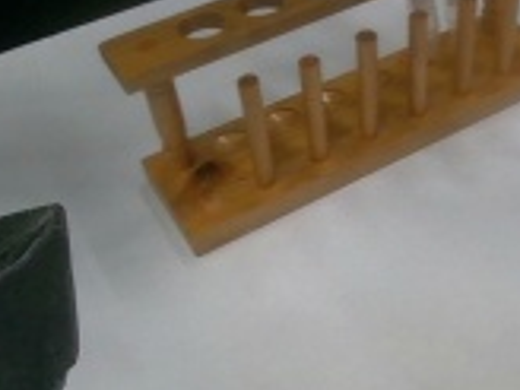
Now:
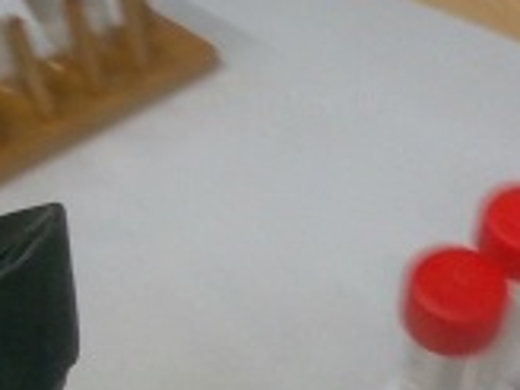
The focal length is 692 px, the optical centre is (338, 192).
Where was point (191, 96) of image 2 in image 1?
out of view
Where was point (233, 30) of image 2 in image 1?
out of view
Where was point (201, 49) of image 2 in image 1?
out of view
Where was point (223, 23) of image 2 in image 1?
out of view
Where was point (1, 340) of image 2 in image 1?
on the gripper
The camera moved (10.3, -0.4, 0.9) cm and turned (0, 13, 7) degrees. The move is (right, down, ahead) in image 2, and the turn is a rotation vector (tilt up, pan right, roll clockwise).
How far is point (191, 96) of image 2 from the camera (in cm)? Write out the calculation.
Match in image 1: out of view, so can't triangulate
Estimated depth: about 39.4 cm
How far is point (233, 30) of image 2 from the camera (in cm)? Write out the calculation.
Match in image 1: out of view, so can't triangulate
Estimated depth: about 44.6 cm
